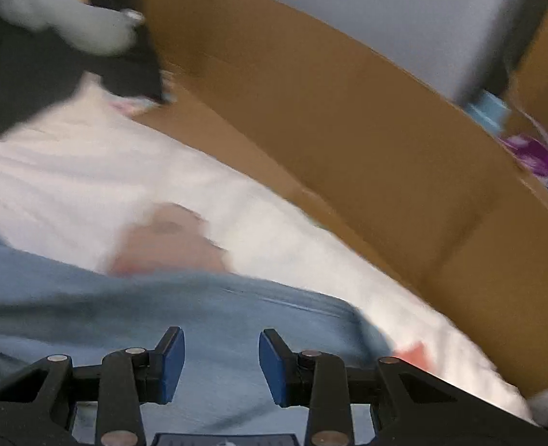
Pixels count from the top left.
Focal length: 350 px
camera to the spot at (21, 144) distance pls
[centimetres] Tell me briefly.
36.0 centimetres.
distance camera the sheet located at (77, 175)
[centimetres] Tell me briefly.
It's 36.6 centimetres away.
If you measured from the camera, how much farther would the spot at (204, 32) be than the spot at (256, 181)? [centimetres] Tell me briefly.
The spot at (204, 32) is 9.0 centimetres farther back.
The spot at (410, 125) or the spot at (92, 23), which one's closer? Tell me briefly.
It's the spot at (410, 125).
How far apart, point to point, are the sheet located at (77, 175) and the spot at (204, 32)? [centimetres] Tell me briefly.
Approximately 34.3 centimetres.
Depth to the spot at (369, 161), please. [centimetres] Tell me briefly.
Maybe 42.6 centimetres.
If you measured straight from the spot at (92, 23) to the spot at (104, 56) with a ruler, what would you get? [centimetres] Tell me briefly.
About 5.9 centimetres apart.
